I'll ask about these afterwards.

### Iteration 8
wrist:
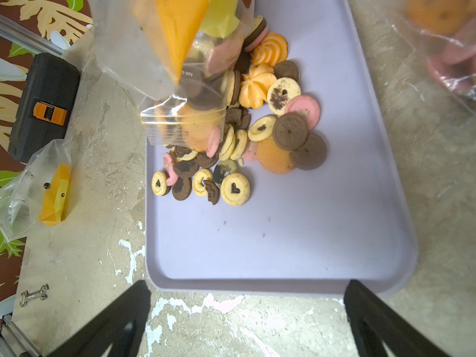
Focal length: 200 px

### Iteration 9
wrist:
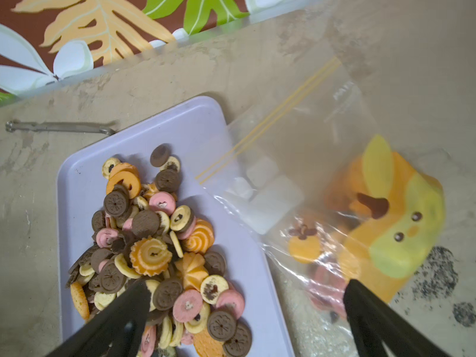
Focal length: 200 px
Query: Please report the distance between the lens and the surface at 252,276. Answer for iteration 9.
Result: 22.1 centimeters
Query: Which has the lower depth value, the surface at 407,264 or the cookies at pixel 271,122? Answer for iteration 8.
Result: the surface at 407,264
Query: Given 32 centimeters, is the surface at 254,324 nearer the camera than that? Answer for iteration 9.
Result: yes
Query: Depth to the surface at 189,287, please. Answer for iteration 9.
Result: 21.7 centimeters
